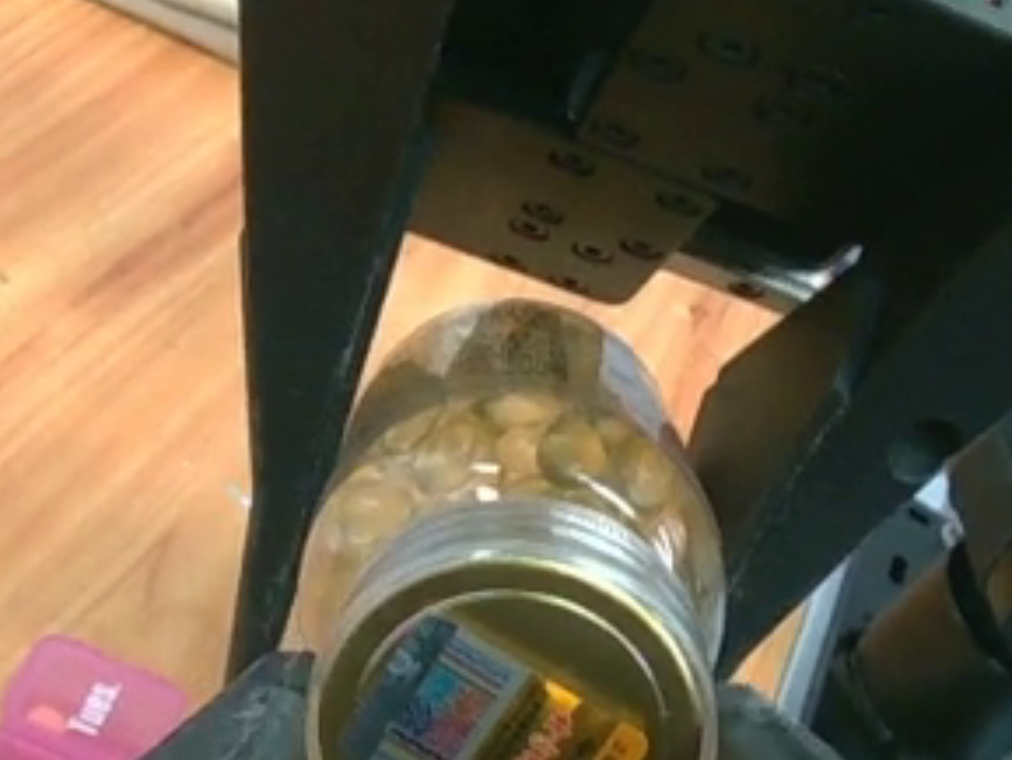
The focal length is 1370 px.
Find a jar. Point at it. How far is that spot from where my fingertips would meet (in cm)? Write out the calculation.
Where the fingertips would meet: at (508, 705), depth ≈ 14.9 cm
Jar: at (513, 583), depth ≈ 12.8 cm
Forward = object depth - fingertip depth = 12.8 - 14.9 = -2.1 cm
Right of the fingertips ≈ 0.1 cm
Down from the fingertips ≈ -1.4 cm
Straight-line distance = √(forward² + right² + down²) = √((-2.1)² + 0.1² + (-1.4)²) = 2.5 cm
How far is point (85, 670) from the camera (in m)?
0.332
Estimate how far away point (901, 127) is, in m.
0.146
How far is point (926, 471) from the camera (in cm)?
16.4
